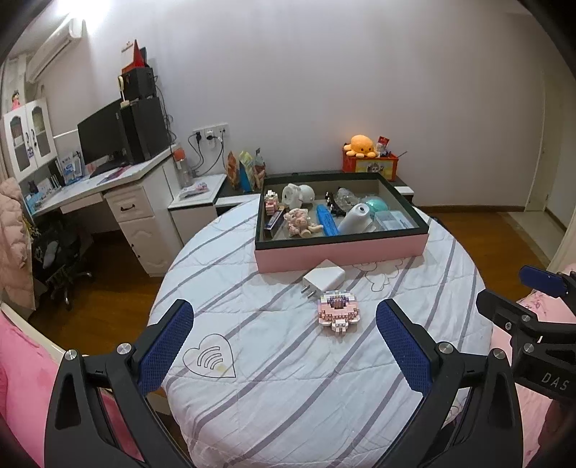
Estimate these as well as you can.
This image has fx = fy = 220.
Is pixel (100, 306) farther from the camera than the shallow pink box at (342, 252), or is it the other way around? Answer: pixel (100, 306)
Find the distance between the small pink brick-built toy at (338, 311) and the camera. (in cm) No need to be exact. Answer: 25 cm
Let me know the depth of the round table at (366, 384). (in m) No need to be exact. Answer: 0.19 m
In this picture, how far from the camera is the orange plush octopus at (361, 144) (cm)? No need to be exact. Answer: 116 cm
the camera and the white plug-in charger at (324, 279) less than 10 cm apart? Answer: nope
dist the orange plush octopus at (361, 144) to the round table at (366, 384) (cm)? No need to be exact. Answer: 125 cm
